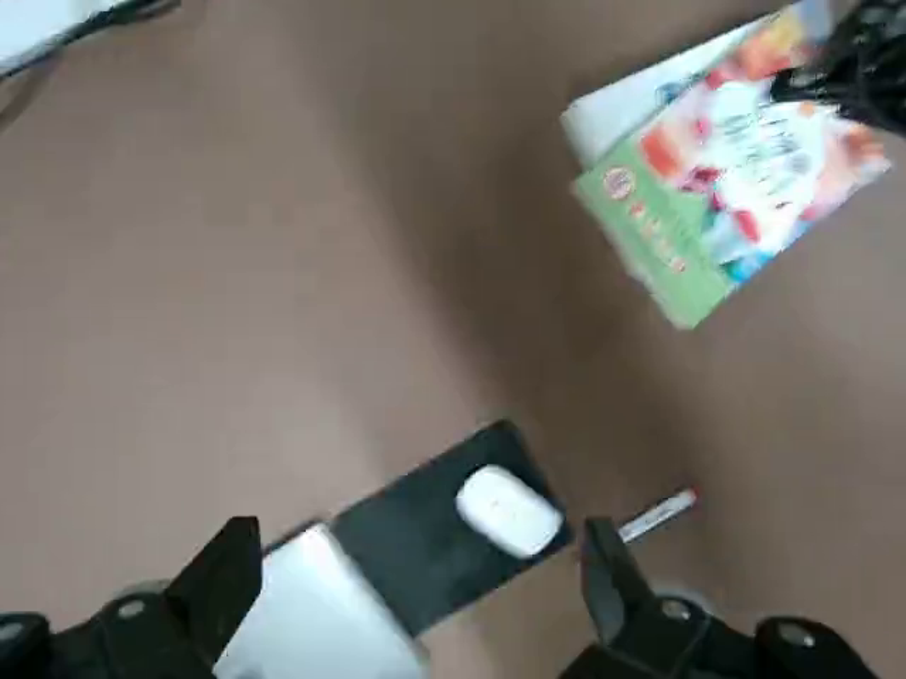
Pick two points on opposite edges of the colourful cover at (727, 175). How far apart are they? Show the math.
Actual size ≈ 21.9 cm
Opposite edges: (625, 260), (814, 104)
Apparent size = √((814 - 625)² + (260 - 104)²) = 245 px
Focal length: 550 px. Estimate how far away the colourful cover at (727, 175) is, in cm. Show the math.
Distance = focal length × actual size / apparent size = 550 × 21.9 / 245 = 49.2 cm
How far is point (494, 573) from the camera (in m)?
0.584
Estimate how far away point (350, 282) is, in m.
0.520
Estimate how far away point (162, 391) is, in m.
0.515
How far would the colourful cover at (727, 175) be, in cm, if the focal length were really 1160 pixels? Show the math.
Distance = focal length × actual size / apparent size = 1160 × 21.9 / 245 = 103.7 cm
